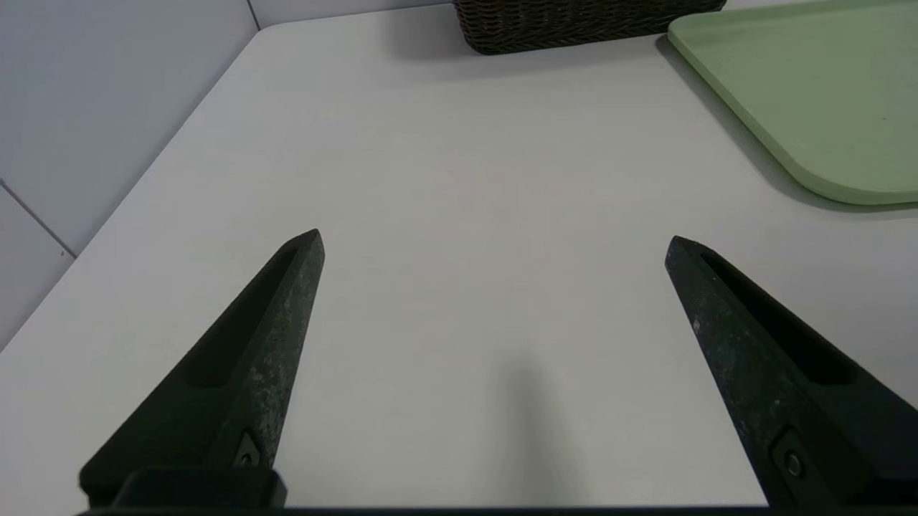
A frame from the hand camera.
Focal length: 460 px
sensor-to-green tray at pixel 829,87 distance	33 cm
